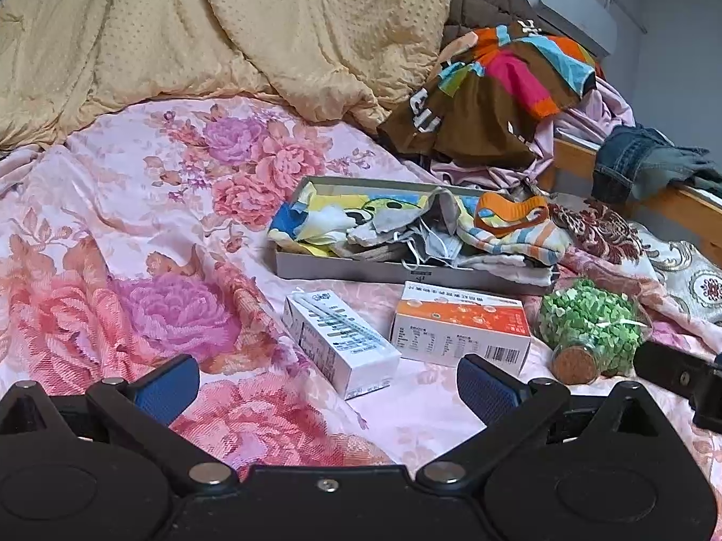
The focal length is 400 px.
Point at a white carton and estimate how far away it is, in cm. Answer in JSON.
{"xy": [339, 342], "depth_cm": 32.0}
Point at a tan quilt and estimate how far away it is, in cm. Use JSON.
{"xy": [216, 10], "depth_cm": 79.2}
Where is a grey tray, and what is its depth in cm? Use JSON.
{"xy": [377, 270], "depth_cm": 45.1}
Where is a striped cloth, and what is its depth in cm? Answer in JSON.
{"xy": [521, 241], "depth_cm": 39.7}
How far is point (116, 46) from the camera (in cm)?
66.2
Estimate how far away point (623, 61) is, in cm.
191.3
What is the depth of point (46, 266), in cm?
26.4
